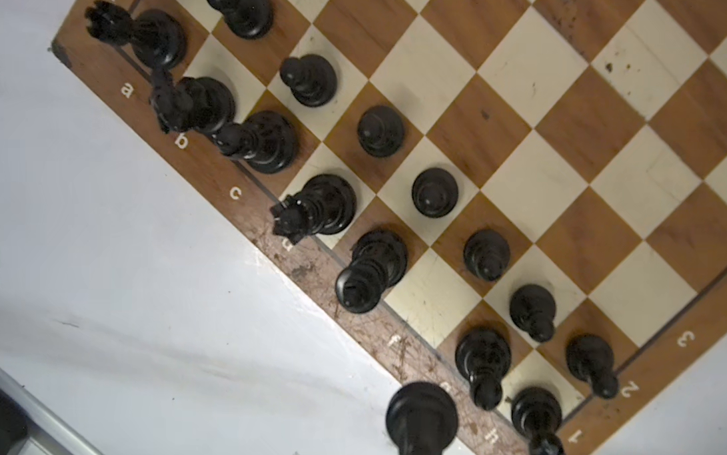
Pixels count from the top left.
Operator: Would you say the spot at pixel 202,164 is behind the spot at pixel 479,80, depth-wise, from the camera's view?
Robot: yes
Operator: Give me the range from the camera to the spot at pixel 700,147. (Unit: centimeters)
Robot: 13 cm
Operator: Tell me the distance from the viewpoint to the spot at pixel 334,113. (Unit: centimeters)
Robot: 16 cm
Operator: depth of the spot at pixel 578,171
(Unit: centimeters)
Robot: 14 cm
